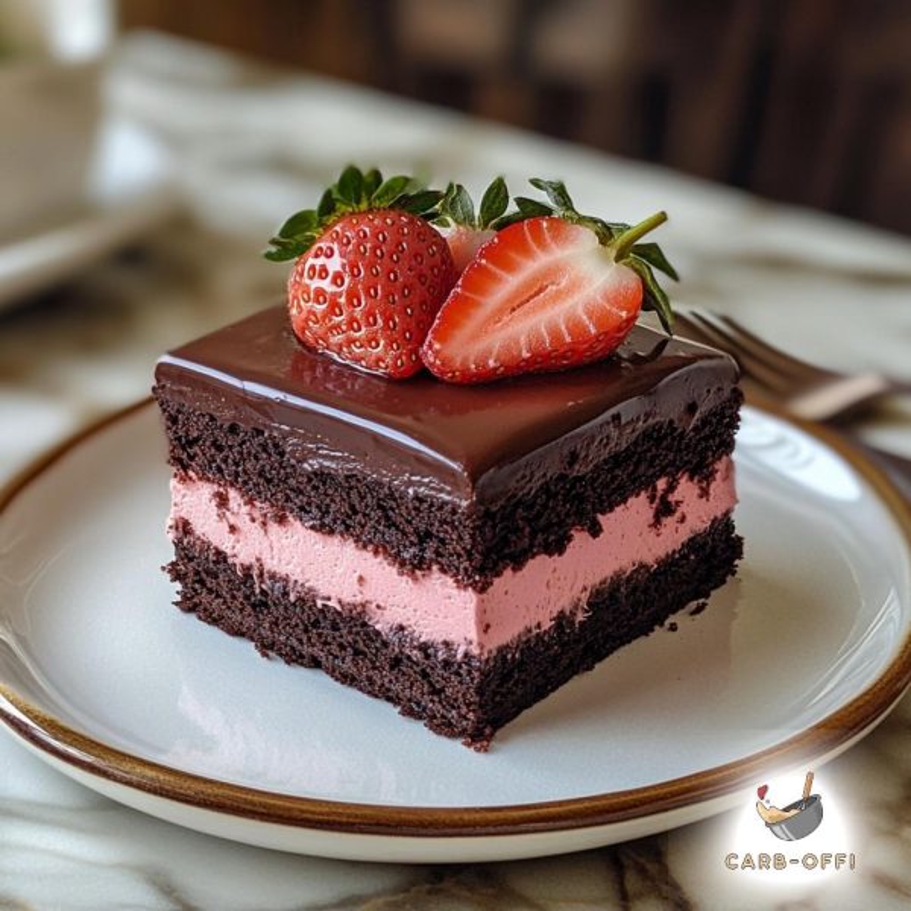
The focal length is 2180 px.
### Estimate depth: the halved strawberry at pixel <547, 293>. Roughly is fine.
Roughly 37 cm from the viewpoint.

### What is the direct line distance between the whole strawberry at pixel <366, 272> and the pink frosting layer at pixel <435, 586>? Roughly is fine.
Estimated: 5 cm.

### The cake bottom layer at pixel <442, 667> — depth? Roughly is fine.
About 37 cm.

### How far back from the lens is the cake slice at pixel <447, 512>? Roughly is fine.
The cake slice at pixel <447, 512> sits about 35 cm away.

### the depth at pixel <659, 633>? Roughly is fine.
39 cm.

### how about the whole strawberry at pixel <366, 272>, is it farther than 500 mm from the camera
Nope

